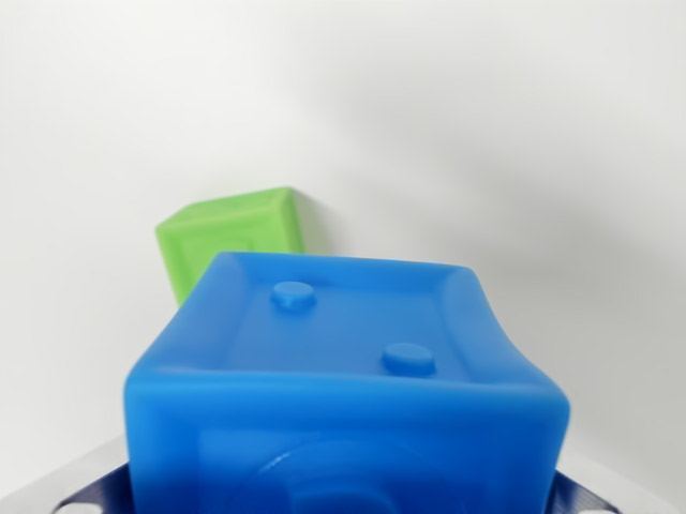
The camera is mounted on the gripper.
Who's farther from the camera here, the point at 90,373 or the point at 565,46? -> the point at 90,373
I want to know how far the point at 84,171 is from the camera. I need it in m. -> 0.276 meters
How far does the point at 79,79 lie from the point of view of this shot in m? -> 0.264 meters
